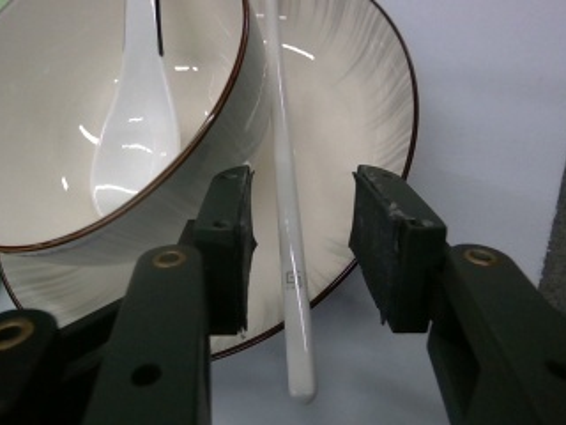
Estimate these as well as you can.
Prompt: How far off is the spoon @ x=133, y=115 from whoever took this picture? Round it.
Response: 15 cm

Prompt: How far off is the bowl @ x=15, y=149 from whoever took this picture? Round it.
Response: 14 cm

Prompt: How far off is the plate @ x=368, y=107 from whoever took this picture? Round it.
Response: 15 cm

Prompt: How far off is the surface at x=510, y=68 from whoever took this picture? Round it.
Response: 16 cm

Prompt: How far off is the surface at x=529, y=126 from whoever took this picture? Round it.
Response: 15 cm

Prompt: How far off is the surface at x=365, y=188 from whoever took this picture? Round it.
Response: 10 cm

